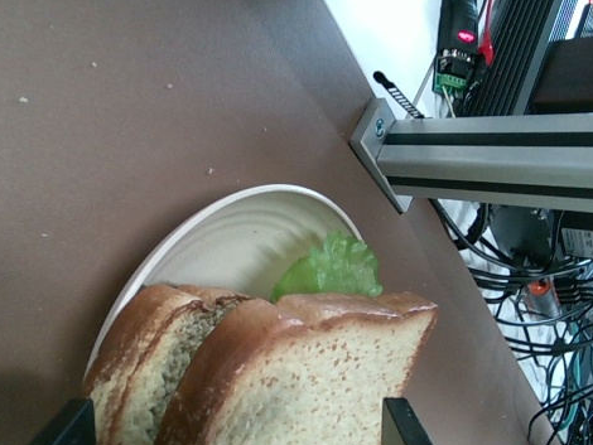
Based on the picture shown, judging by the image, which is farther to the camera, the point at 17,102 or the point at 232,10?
the point at 232,10

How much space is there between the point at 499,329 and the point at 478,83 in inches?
12.35

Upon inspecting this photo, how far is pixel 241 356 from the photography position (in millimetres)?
165

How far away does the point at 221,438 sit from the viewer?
0.537ft

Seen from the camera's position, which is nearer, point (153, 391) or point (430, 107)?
point (153, 391)

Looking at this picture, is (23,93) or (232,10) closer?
(23,93)

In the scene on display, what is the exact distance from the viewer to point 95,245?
0.653 ft

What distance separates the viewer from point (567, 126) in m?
0.270

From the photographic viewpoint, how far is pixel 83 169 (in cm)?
19.2

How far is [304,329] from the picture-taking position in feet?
0.587

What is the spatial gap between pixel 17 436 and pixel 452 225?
364 millimetres

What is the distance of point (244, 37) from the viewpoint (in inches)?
9.70

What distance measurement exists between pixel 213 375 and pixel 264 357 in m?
0.018

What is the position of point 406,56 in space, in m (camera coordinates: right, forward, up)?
(0.083, 0.376, 0.127)

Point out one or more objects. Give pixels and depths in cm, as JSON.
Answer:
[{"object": "sandwich", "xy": [292, 409], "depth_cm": 18.5}]

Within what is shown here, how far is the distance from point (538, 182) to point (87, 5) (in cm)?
24.0

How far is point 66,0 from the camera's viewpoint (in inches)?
7.05

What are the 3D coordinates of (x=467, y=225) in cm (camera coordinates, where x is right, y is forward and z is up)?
(16.1, 47.1, -0.2)
